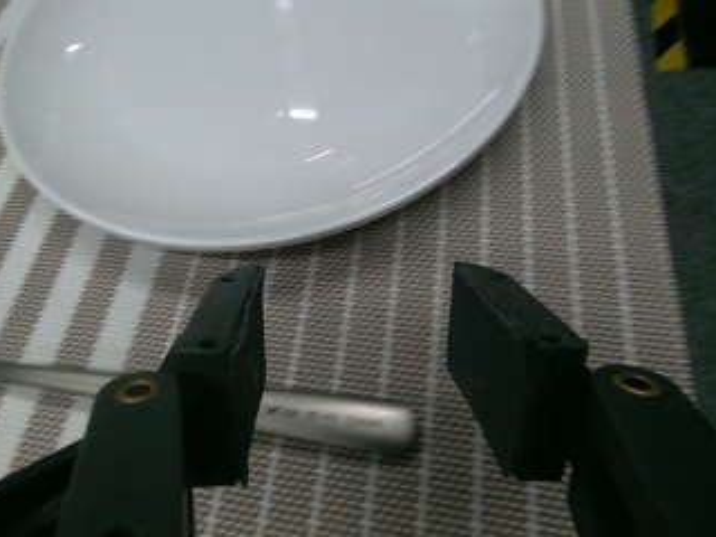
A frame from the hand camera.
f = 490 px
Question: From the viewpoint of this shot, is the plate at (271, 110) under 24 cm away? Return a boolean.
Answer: true

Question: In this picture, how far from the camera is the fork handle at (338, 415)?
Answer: 13.1 cm

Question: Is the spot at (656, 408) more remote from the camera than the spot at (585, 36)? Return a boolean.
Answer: false

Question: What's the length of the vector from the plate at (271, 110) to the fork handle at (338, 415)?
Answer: 11.4 cm

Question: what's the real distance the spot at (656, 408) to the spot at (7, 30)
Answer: 28.3 cm

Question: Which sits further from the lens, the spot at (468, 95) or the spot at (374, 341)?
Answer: the spot at (468, 95)

